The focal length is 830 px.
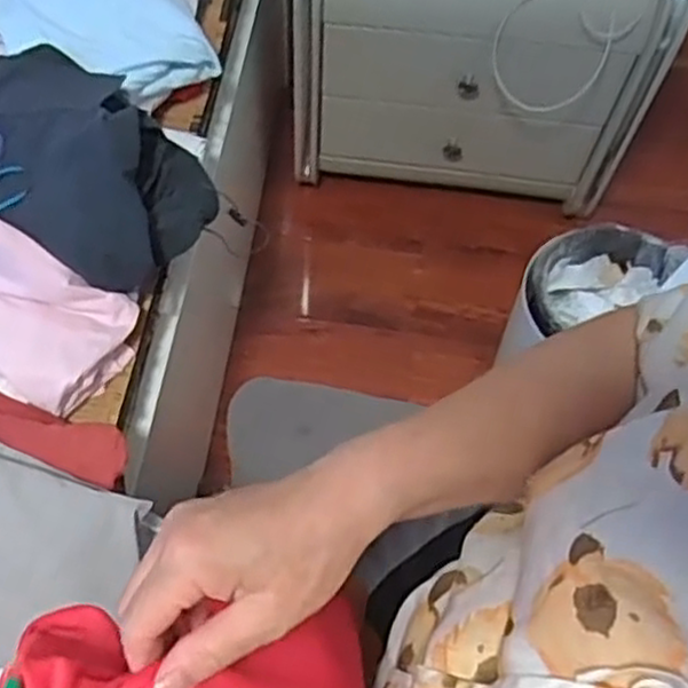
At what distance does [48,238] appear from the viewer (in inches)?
28.92

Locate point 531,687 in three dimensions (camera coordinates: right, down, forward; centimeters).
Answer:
(7.6, 13.9, 34.5)

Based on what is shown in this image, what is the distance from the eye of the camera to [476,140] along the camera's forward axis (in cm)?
124.5

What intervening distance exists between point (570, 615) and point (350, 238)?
1028mm

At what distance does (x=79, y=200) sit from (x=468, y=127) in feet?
2.238

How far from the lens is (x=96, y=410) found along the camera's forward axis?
2.480 feet

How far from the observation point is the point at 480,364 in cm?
129.8

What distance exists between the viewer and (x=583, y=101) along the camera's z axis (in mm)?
1158

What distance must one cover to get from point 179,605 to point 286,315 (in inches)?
36.50

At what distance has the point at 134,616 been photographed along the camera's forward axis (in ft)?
1.144

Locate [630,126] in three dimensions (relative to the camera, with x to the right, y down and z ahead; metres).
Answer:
(0.418, -0.319, 1.235)

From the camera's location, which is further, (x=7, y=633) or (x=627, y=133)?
(x=627, y=133)

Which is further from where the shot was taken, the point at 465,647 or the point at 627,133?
the point at 627,133

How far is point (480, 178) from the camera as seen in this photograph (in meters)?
1.334

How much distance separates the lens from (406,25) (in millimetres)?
1094

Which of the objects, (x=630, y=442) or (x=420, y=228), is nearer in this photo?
(x=630, y=442)

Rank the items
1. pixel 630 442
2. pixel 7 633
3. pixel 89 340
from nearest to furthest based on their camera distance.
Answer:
pixel 630 442 < pixel 7 633 < pixel 89 340

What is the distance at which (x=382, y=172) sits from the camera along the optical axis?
4.457 feet

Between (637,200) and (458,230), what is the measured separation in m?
0.305

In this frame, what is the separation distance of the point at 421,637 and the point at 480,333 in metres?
0.845

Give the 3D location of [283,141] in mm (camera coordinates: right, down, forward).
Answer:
(-103, -342, 1380)

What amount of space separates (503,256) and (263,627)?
1.069 metres

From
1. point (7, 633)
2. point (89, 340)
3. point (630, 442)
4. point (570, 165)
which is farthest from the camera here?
point (570, 165)
